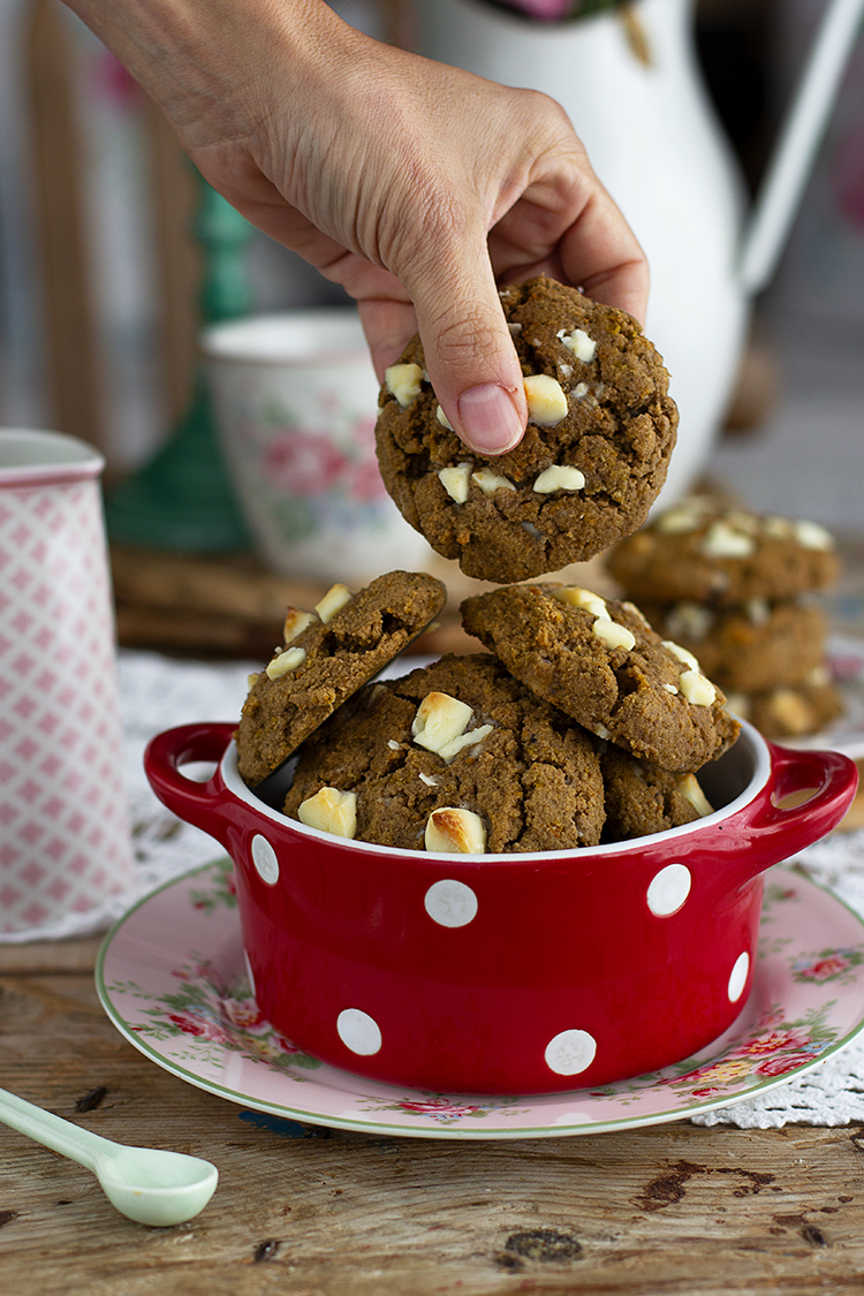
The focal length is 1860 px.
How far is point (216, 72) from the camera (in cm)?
49.8
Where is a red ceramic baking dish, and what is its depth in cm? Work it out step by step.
Position in the image: (508, 925)
Endpoints: (243, 936), (757, 921)
Size in pixels = √((757 − 243)² + (936 − 921)²) = 514 px
Real size ≈ 12.2 cm
Distance from the camera = focal length × real size ÷ size in pixels = 1860 × 12.2 ÷ 514 = 44.1 cm
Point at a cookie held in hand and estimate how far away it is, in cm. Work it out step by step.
Position in the image: (558, 449)
Endpoints: (417, 530), (656, 351)
Size in pixels = √((656 − 417)² + (530 − 351)²) = 299 px
Real size ≈ 7.4 cm
Distance from the camera = focal length × real size ÷ size in pixels = 1860 × 7.4 ÷ 299 = 46.0 cm
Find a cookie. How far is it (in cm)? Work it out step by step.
Position in the image: (451, 765)
Endpoints: (298, 759), (599, 773)
Size in pixels = √((599 − 298)² + (773 − 759)²) = 301 px
Real size ≈ 7.3 cm
Distance from the camera = focal length × real size ÷ size in pixels = 1860 × 7.3 ÷ 301 = 45.1 cm
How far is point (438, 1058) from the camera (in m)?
0.441
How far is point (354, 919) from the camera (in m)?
0.437
